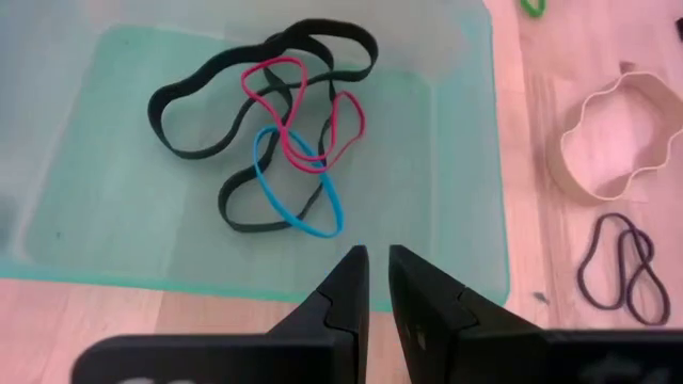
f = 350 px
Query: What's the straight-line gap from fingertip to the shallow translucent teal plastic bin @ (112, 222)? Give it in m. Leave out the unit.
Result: 0.16
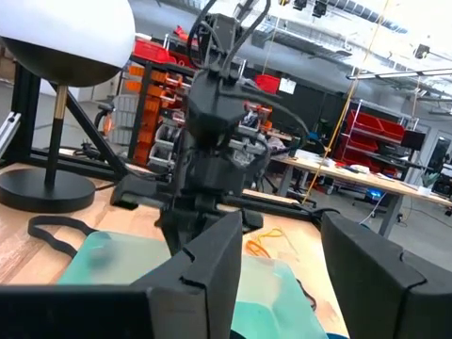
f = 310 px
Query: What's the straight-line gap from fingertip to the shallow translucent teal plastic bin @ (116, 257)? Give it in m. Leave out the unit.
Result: 0.33
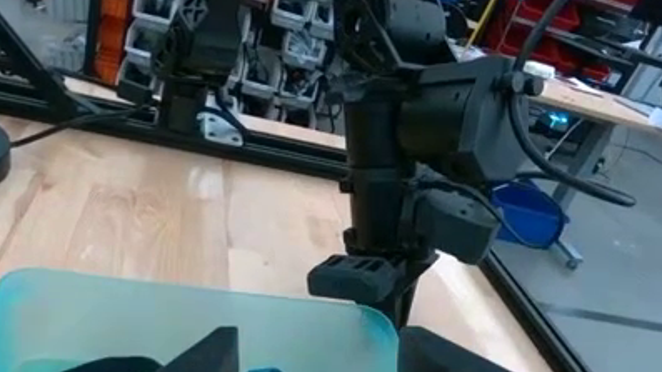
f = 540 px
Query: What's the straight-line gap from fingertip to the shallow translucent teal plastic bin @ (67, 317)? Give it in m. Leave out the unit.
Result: 0.27
